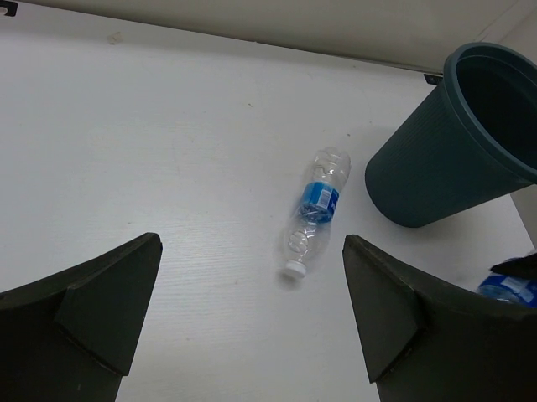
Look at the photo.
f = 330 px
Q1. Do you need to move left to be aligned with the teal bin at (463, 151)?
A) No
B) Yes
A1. A) No

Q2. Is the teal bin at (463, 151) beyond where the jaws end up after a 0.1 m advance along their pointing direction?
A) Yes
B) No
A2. A) Yes

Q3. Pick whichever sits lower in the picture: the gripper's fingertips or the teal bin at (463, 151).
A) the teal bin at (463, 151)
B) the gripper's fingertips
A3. B) the gripper's fingertips

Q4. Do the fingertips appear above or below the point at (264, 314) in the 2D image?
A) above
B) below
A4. A) above

